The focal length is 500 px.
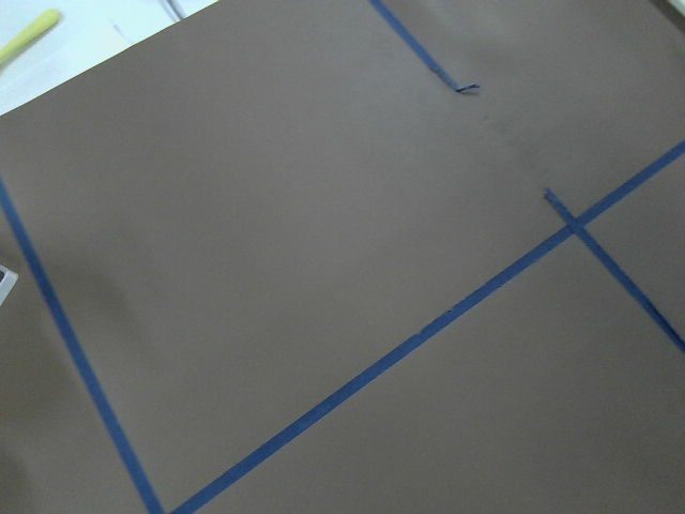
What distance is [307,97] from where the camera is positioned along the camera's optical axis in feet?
1.569

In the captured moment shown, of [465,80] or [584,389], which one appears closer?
[584,389]

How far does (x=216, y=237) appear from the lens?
434 mm

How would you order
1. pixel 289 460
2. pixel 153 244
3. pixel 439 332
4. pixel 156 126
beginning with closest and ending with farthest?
pixel 289 460 → pixel 439 332 → pixel 153 244 → pixel 156 126

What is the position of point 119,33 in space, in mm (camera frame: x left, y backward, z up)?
(279, -620, 282)

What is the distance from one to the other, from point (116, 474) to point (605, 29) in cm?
60.0

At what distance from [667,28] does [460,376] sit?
0.415m

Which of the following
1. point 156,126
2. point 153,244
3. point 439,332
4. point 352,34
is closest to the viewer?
point 439,332

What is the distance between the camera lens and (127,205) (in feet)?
1.462

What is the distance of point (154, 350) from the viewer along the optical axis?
0.404 metres

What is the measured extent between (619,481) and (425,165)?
29.4 cm

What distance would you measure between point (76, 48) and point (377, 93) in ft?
1.317

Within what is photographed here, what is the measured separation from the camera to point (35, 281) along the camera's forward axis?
42.4 centimetres

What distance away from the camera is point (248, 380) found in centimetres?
39.4

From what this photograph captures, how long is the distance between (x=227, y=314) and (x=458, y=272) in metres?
0.196

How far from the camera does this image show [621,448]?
0.374m

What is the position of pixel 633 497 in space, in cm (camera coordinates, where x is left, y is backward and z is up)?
(-21.3, -36.3, -17.4)

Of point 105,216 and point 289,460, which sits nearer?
point 289,460

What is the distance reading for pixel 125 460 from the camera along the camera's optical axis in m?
0.377

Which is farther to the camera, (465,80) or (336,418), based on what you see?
(465,80)

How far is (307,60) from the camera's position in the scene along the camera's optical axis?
493mm

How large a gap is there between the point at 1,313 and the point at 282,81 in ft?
1.056

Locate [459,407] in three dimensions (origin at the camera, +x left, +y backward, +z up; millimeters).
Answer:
(-90, -385, -114)
